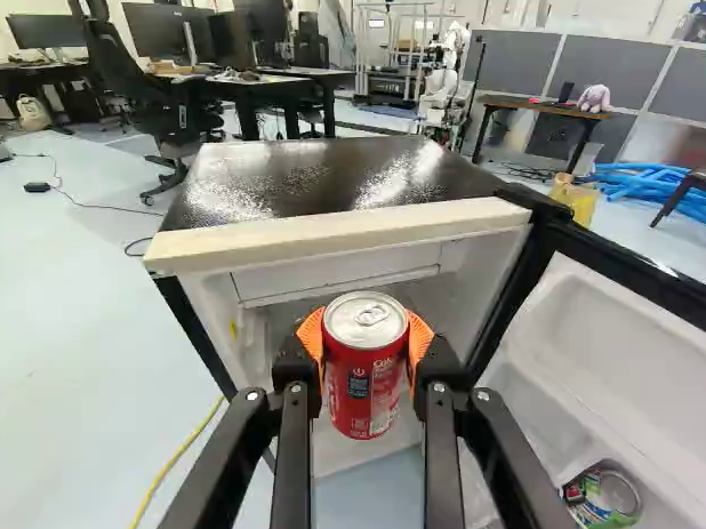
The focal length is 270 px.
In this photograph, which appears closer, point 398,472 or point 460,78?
point 398,472

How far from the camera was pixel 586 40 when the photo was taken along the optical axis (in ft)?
7.39

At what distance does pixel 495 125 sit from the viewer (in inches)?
113.51

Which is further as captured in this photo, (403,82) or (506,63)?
(403,82)

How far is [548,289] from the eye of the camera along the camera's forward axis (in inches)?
12.03

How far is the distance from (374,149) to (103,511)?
3.711 feet

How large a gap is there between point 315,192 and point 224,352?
0.793 feet

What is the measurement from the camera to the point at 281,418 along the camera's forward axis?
11.1 cm

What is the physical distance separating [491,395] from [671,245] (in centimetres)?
274.0

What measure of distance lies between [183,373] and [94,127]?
474.4cm

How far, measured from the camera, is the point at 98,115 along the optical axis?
164.73 inches

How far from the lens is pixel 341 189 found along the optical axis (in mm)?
383

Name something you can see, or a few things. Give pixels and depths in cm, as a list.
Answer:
- partly green container (609, 502): 29.1 cm

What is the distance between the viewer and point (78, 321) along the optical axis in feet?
3.97

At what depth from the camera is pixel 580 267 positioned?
11.85 inches

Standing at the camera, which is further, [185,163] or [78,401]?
[185,163]

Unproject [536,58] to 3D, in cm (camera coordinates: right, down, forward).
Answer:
(169.9, -190.3, 247.5)

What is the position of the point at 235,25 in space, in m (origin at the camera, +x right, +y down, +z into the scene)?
(-0.745, -1.526, 1.828)
